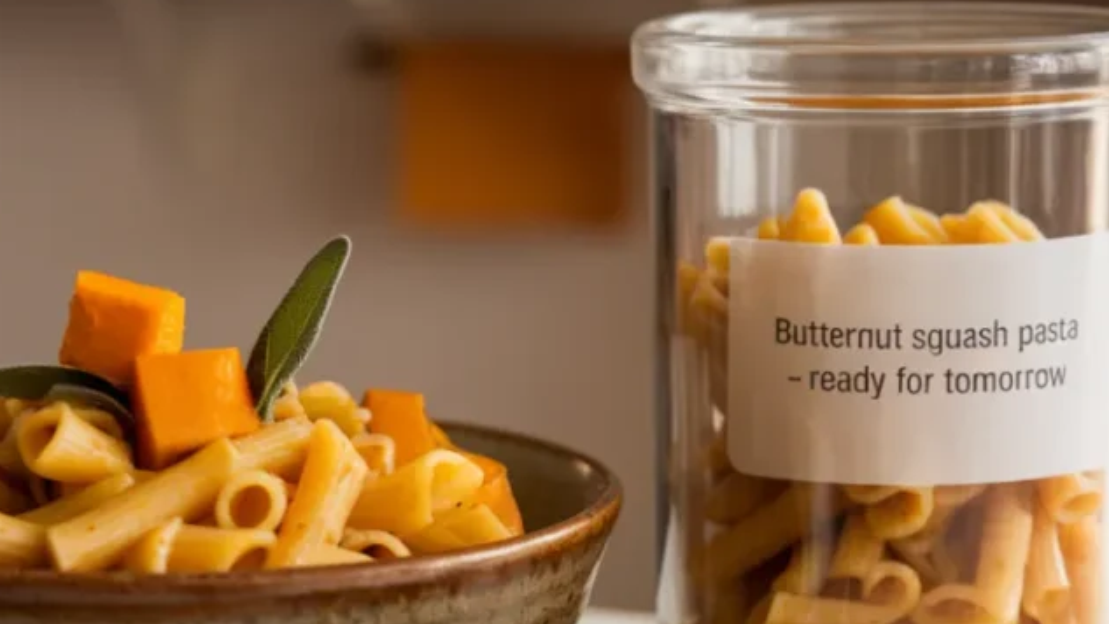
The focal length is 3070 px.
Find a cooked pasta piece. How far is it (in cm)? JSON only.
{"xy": [144, 507], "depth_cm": 57.2}
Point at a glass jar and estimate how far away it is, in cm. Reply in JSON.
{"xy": [897, 363], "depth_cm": 61.2}
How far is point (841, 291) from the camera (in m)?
0.61
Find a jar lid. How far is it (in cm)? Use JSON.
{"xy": [906, 56], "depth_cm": 62.0}
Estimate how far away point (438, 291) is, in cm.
144.9
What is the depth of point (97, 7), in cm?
146.2
